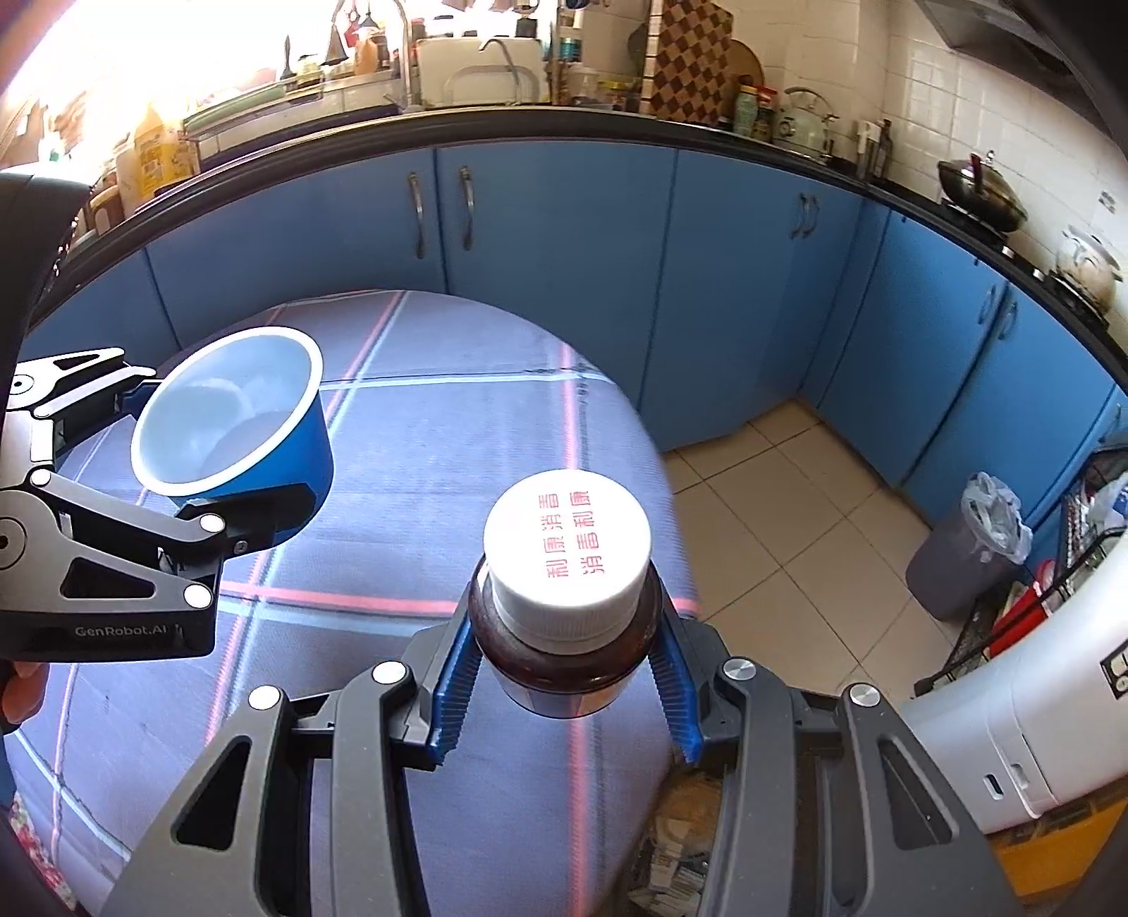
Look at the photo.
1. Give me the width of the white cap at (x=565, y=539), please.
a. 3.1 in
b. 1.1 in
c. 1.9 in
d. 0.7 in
b. 1.1 in
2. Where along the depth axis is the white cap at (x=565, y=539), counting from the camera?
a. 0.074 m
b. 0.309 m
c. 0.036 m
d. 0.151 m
a. 0.074 m
